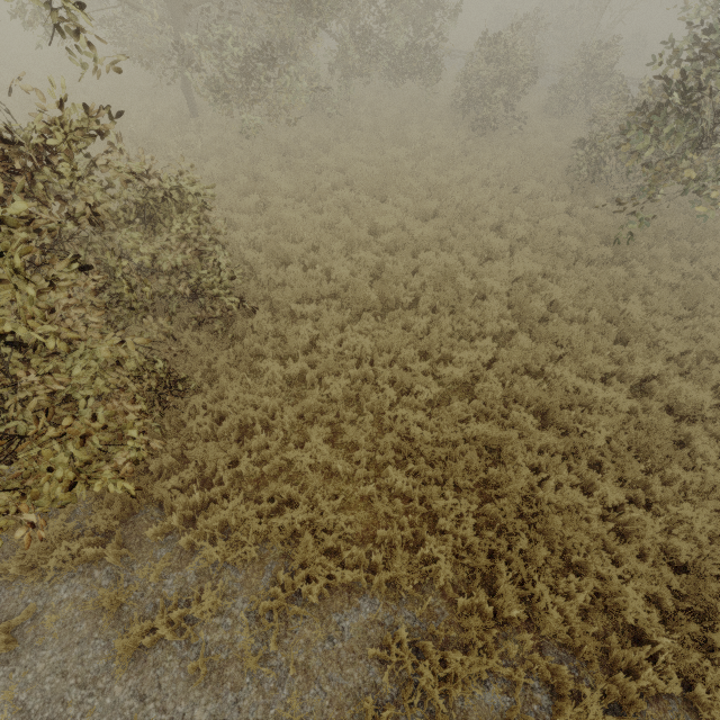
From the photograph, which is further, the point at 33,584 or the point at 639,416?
the point at 639,416

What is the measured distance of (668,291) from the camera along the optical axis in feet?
31.6

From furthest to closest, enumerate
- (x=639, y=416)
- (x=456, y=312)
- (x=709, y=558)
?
(x=456, y=312), (x=639, y=416), (x=709, y=558)

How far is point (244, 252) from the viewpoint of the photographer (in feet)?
29.8

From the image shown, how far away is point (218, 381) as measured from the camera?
7.18 m

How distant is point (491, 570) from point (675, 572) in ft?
9.98

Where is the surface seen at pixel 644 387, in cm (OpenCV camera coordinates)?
(644, 63, 816)

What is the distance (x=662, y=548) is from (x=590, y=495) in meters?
1.22

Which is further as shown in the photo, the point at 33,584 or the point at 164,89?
the point at 164,89

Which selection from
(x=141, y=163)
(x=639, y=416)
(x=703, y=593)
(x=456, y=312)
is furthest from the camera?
(x=456, y=312)

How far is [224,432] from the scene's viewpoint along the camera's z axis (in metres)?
6.54

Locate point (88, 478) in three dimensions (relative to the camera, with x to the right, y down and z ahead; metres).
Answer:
(-2.75, 1.20, 3.64)

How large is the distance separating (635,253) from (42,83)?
25.3 m

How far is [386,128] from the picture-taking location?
51.4 feet

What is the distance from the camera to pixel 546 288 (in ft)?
31.9

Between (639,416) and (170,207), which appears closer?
(170,207)

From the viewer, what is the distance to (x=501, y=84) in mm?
15180

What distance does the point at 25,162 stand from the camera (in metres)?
3.45

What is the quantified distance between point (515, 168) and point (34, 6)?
1568cm

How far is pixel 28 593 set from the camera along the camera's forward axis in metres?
4.73

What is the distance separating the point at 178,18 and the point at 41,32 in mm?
17326

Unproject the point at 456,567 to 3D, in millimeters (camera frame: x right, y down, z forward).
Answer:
(1476, 3185, 5523)

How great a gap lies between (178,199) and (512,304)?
796cm
